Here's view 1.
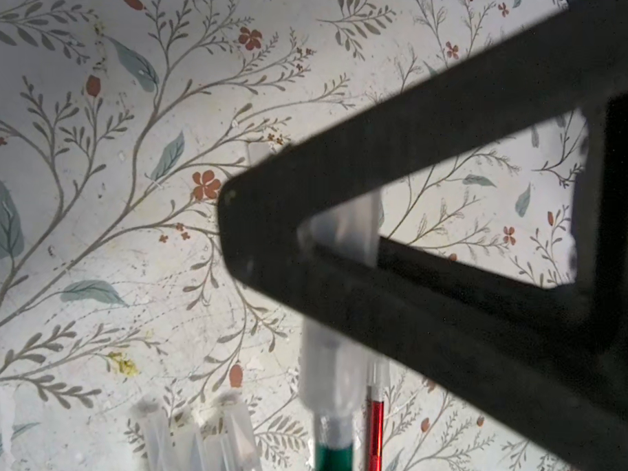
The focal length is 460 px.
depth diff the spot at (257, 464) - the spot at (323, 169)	16 centimeters
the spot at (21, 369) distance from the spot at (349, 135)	20 centimeters
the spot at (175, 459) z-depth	21 centimeters
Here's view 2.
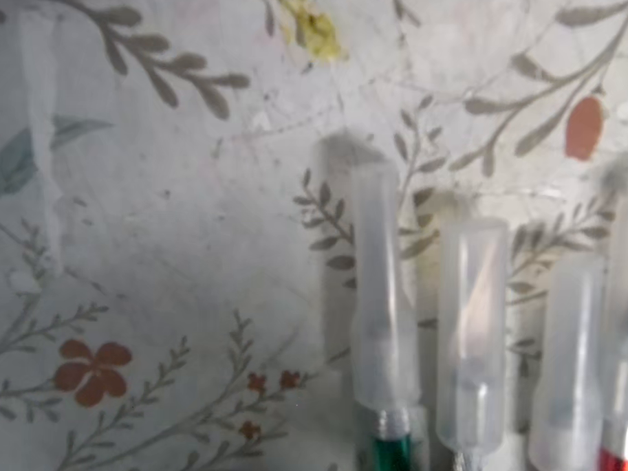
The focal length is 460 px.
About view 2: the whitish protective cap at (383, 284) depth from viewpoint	9 centimeters
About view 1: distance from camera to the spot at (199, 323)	23 centimeters
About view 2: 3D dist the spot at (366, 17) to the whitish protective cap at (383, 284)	4 centimeters
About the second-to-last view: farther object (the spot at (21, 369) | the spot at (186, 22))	The spot at (186, 22)
